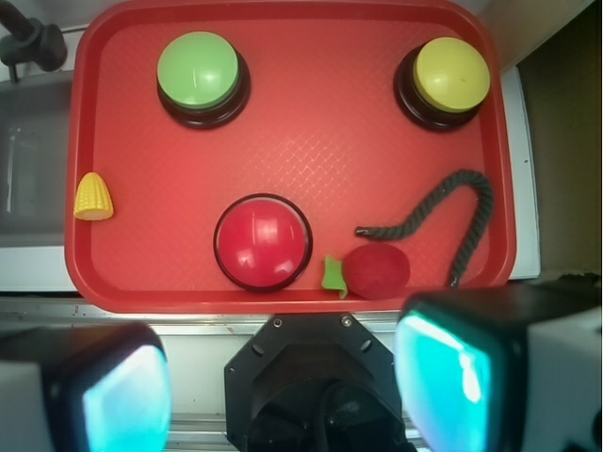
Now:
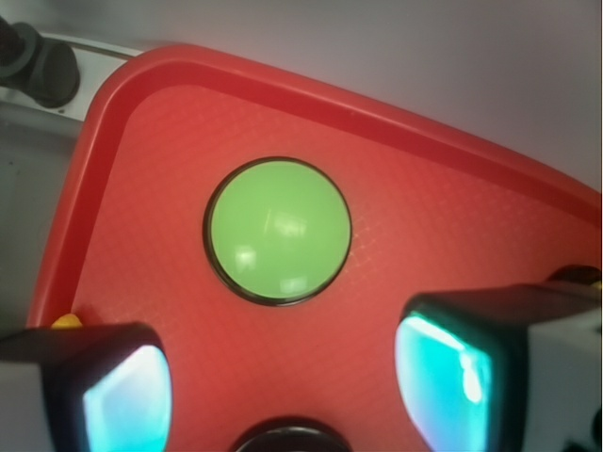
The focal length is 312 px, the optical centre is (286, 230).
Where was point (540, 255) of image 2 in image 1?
[388, 52]
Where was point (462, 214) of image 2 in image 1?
[322, 43]
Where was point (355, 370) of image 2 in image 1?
[283, 156]
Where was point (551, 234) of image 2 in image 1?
[393, 38]
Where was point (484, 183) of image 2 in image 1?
[331, 21]
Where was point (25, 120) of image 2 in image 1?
[40, 81]
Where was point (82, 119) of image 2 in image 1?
[72, 68]
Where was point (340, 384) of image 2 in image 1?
[276, 168]
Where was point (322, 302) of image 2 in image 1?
[247, 121]
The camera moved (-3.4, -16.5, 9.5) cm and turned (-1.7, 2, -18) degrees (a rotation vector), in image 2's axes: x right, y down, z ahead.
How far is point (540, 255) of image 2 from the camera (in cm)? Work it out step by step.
In image 1: (388, 52)
Lens distortion: too large to triangulate
Depth by eye ≈ 20.4 cm
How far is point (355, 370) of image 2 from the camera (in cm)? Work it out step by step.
In image 1: (283, 156)
Lens distortion: small
With the camera's turn undone = (283, 156) rotated by (1.7, -2, 18) degrees = (297, 147)
Disparity in y = 147 − 370 = -223 px
Pixels from centre = 147 − 230 = -83 px
Depth = (focal length × move down − pixels from centre × move ahead) ÷ disparity = (312 × (-16.5) − (-83) × 9.5) ÷ (-223) = (-5148 − (-788.5)) ÷ (-223) = -4359.5 ÷ (-223) = 19.5 cm
